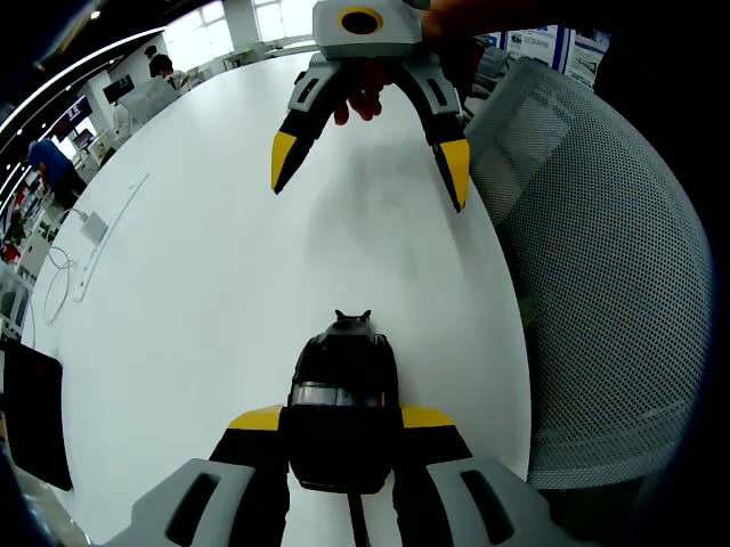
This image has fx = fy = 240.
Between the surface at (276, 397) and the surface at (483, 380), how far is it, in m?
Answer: 0.154 metres
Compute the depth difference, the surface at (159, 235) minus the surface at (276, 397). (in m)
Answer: 0.085 metres
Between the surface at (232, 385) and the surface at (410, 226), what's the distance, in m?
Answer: 0.208 metres
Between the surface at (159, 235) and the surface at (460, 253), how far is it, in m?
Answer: 0.358 metres
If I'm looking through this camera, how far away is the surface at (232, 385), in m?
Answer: 0.162 metres
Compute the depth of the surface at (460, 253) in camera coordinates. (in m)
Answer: 0.205 metres
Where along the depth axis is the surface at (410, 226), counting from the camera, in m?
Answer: 0.221 metres
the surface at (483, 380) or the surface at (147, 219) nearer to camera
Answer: the surface at (483, 380)
